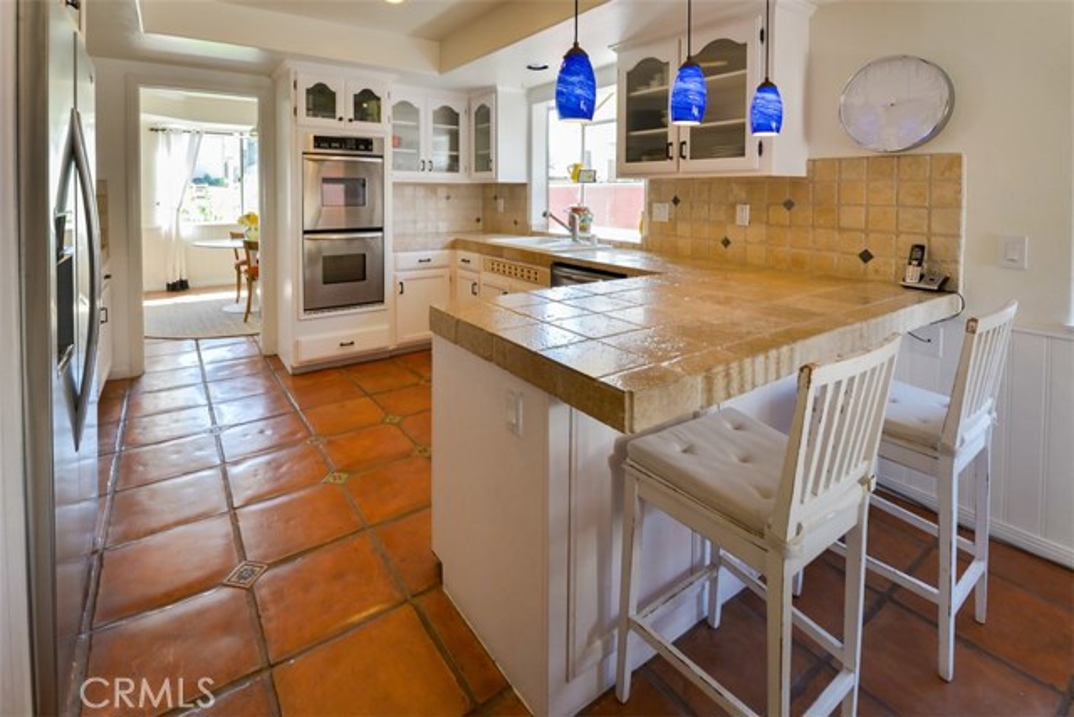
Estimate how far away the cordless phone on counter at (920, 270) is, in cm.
237.5
